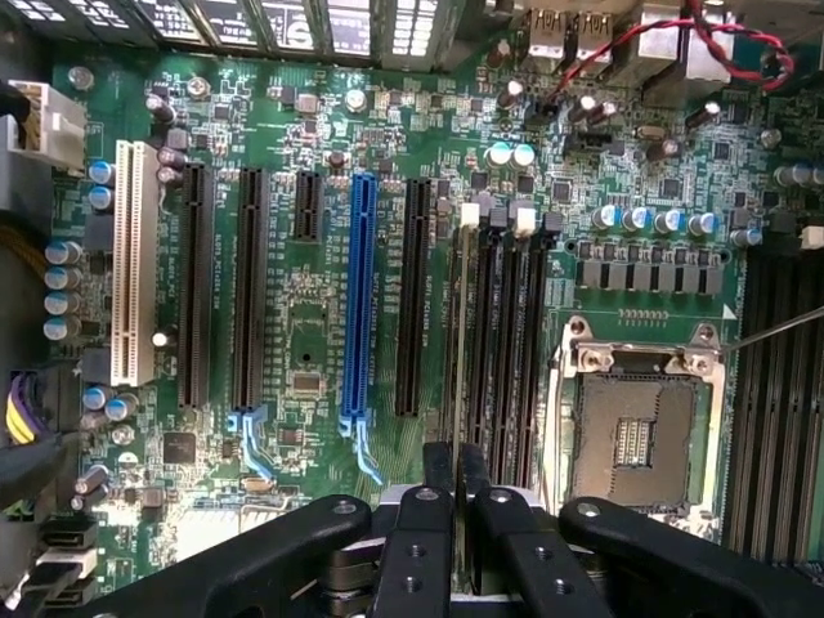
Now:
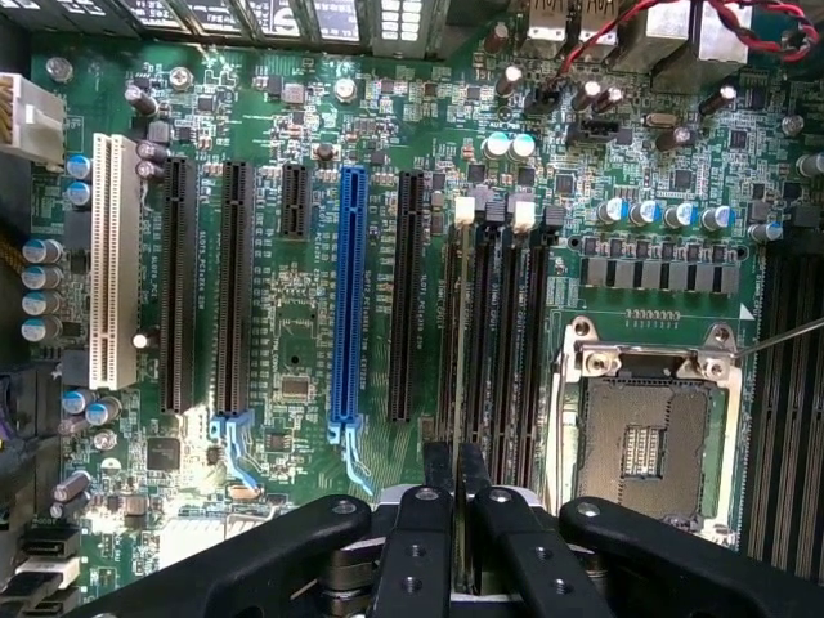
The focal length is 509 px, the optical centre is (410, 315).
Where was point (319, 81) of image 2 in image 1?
[331, 92]
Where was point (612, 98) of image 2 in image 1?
[606, 112]
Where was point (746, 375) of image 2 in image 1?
[728, 370]
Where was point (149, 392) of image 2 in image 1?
[167, 388]
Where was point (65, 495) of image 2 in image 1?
[85, 487]
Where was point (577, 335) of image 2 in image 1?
[573, 333]
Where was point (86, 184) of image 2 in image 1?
[108, 189]
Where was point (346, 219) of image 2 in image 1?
[357, 223]
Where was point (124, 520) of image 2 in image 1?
[141, 512]
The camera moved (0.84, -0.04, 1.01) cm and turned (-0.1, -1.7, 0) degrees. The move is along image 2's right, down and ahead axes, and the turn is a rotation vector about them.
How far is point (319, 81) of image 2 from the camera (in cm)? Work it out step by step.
In image 1: (331, 92)
Lens distortion: small
Corrected for the turn = (331, 92) rotated by (0.1, 1.7, 0) degrees = (346, 92)
Parallax in x = 346 - 319 = 27 px
Pixels from centre = 346 - 410 = -64 px
Depth = (focal length * move right - pixels from centre * move ahead) / parallax = (509 * 0.84 - (-64) * 1.01) / 27 = (427.56 - (-64.64)) / 27 = 492.2 / 27 = 18.2 cm
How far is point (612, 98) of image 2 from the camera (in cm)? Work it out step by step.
In image 1: (606, 112)
Lens distortion: small
Corrected for the turn = (606, 112) rotated by (0.1, 1.7, 0) degrees = (624, 109)
Parallax in x = 624 - 612 = 12 px
Pixels from centre = 624 - 410 = 214 px
Depth = (focal length * move right - pixels from centre * move ahead) / parallax = (509 * 0.84 - 214 * 1.01) / 12 = (427.56 - 216.14) / 12 = 211.42 / 12 = 17.6 cm
